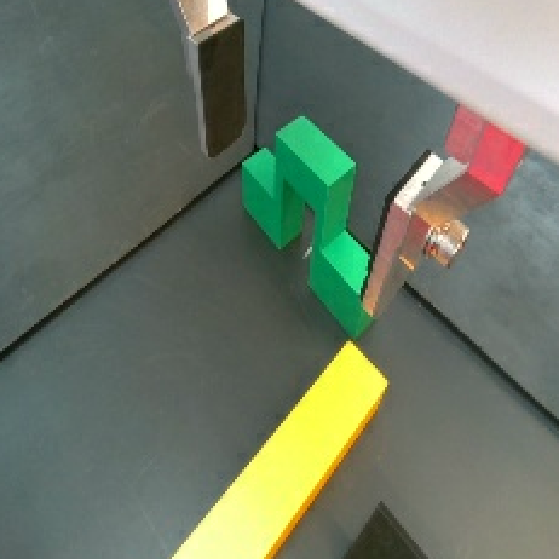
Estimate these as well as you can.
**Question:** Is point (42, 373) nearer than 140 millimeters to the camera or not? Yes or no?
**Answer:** no

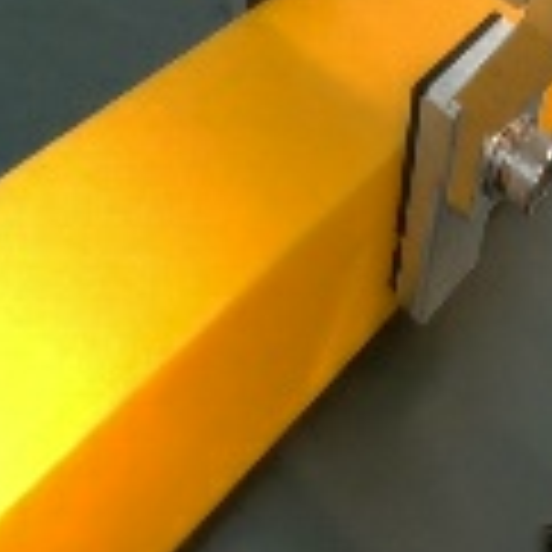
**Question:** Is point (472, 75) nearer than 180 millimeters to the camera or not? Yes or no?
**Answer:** yes

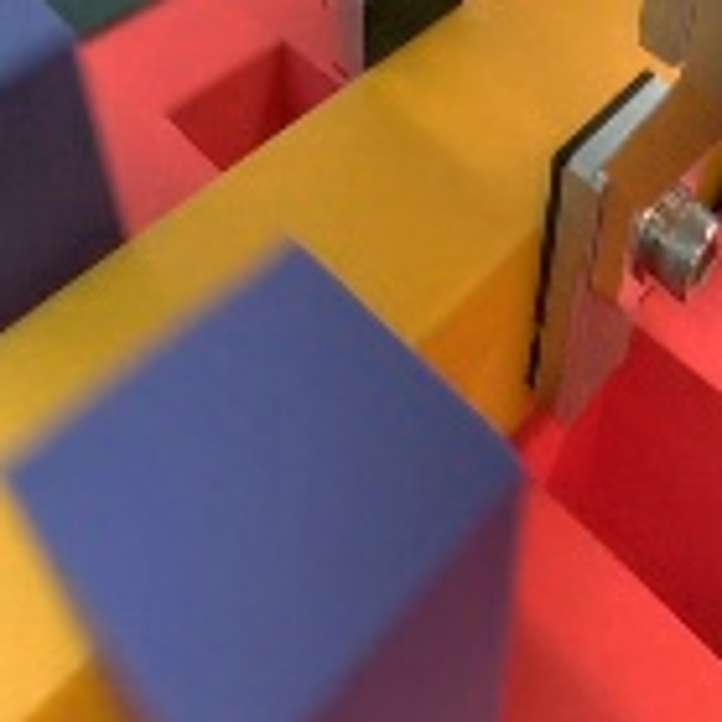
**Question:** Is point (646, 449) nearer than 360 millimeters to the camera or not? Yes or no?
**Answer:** yes

